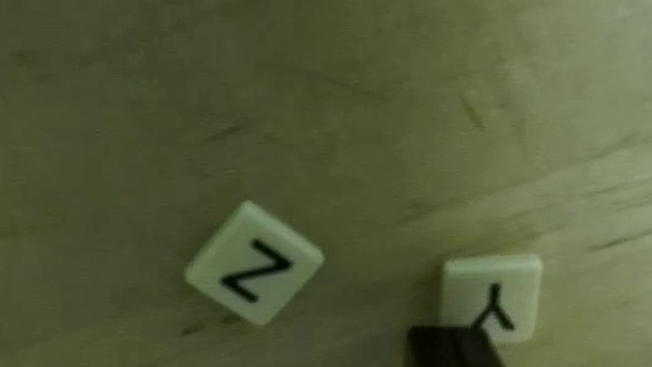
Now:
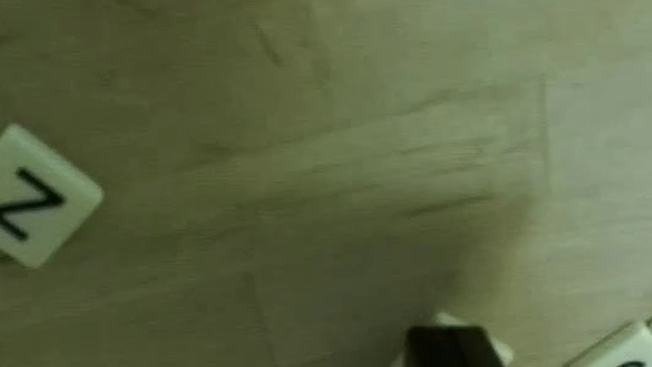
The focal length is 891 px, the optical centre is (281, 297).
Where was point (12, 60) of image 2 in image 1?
[246, 145]
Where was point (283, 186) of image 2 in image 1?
[481, 234]
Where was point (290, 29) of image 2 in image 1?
[492, 95]
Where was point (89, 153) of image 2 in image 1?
[309, 220]
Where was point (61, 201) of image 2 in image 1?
[288, 265]
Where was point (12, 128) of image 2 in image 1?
[246, 204]
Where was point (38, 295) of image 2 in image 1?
[258, 349]
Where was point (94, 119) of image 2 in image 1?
[315, 190]
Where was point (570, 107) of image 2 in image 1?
out of view
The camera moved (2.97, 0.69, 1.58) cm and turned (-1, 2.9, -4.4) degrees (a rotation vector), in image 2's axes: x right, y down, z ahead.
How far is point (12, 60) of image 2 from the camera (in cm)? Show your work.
Same point in image 1: (246, 145)
Lens distortion: small
With the camera's turn undone = (246, 145) rotated by (1, -2.9, 4.4) degrees = (213, 124)
Shift in x = 213 - 12 = 201 px
Pixels from centre = 213 - 281 = -68 px
Depth = (focal length · move right - pixels from centre · move ahead) / shift = (891 · 2.97 - (-68) · 1.58) / 201 = (2646.27 - (-107.44)) / 201 = 2753.71 / 201 = 13.7 cm
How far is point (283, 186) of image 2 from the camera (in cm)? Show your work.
Same point in image 1: (481, 234)
Lens distortion: small
With the camera's turn undone = (481, 234) rotated by (1, -2.9, 4.4) degrees = (439, 233)
Shift in x = 439 - 283 = 156 px
Pixels from centre = 439 - 281 = 158 px
Depth = (focal length · move right - pixels from centre · move ahead) / shift = (891 · 2.97 - 158 · 1.58) / 156 = (2646.27 - 249.64) / 156 = 2396.63 / 156 = 15.4 cm
